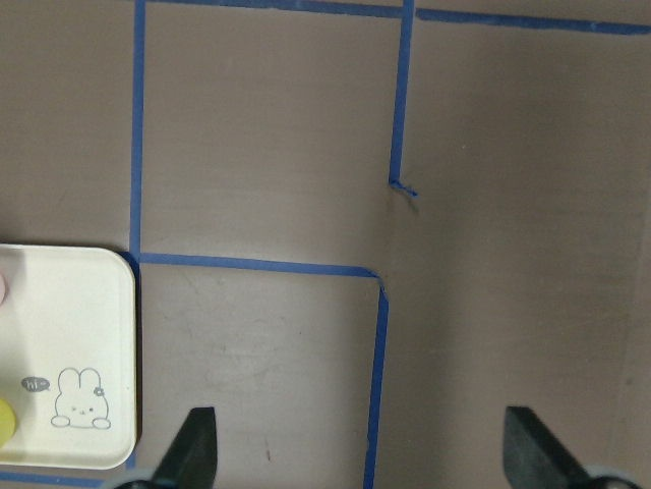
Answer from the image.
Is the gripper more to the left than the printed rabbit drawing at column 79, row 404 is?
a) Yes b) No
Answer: b
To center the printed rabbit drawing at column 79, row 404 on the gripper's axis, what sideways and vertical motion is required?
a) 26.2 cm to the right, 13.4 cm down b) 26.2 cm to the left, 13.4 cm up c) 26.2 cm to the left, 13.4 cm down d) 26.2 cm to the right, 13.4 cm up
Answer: c
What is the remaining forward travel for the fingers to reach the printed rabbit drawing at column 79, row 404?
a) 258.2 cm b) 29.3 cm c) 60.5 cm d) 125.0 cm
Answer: b
